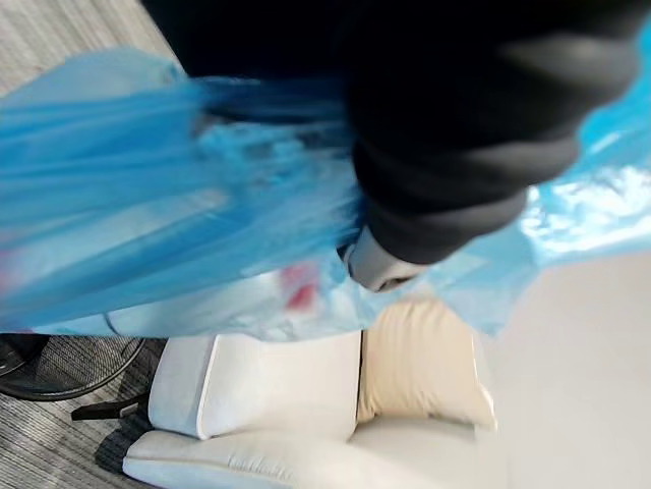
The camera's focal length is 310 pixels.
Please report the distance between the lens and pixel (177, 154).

approx. 85 mm

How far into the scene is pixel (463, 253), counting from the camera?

approx. 112 mm

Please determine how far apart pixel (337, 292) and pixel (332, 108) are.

approx. 84 mm

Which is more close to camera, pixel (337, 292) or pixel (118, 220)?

pixel (118, 220)

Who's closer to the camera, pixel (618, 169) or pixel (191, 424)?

pixel (618, 169)

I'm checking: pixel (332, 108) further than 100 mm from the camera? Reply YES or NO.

NO

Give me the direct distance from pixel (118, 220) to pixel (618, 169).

approx. 158 mm

